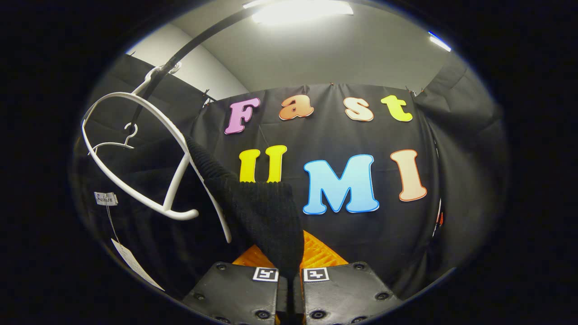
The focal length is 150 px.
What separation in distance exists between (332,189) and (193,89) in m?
1.548

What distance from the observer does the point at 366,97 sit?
0.782 m

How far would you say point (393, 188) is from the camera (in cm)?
54.5

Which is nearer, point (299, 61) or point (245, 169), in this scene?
point (245, 169)

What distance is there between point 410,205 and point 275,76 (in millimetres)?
2683

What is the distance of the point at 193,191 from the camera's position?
14.1 centimetres

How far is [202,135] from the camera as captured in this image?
0.977 meters

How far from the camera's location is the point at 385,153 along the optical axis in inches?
24.51

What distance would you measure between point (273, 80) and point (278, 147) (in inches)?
84.29

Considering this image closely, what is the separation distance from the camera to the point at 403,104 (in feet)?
2.244

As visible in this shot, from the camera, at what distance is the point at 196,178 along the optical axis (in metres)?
0.139

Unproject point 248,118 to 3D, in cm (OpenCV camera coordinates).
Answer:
(-29.7, -37.4, 94.5)

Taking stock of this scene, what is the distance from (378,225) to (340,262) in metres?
0.602

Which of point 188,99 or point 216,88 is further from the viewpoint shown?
point 216,88

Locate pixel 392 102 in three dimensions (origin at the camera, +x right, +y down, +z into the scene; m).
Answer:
(0.704, -0.496, 0.719)

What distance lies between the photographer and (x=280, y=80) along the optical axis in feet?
7.047

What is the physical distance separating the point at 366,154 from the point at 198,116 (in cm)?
134.4

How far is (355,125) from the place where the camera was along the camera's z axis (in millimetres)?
728

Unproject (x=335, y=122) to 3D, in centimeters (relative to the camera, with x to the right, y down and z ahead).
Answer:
(25.9, -28.3, 76.9)

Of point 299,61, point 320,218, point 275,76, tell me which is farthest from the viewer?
point 275,76

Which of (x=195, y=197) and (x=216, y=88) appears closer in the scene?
(x=195, y=197)

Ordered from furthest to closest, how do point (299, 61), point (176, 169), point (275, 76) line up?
point (275, 76), point (299, 61), point (176, 169)

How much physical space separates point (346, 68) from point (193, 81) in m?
2.407
